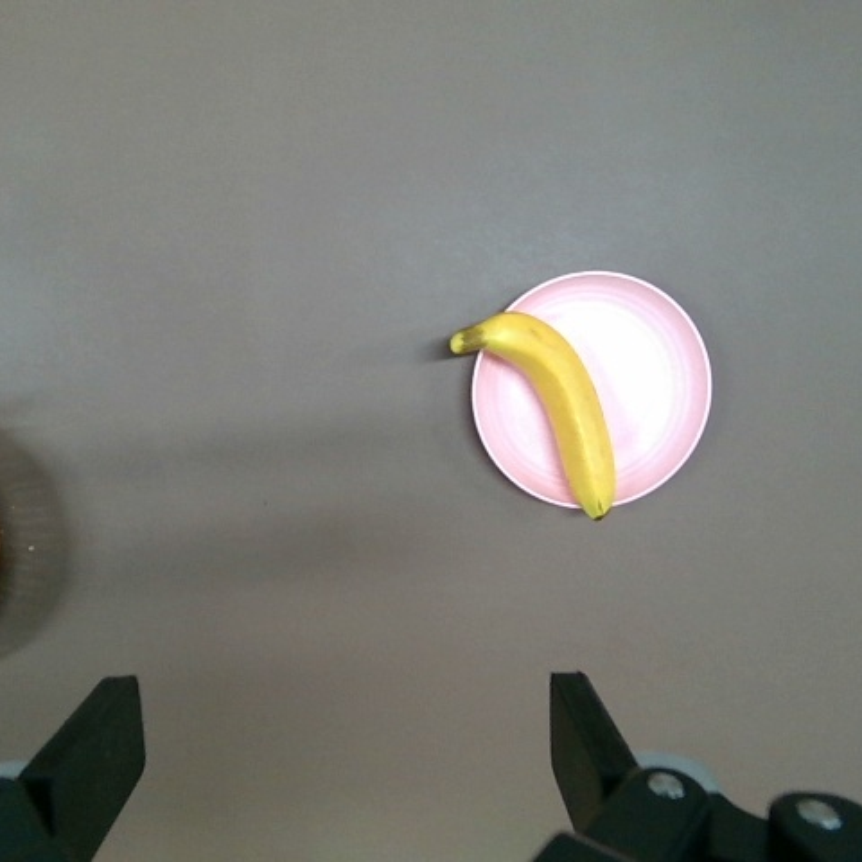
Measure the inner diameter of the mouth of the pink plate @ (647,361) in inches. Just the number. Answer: 7
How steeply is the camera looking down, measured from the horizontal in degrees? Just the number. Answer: 82
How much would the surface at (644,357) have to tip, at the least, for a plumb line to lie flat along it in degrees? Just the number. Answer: 86
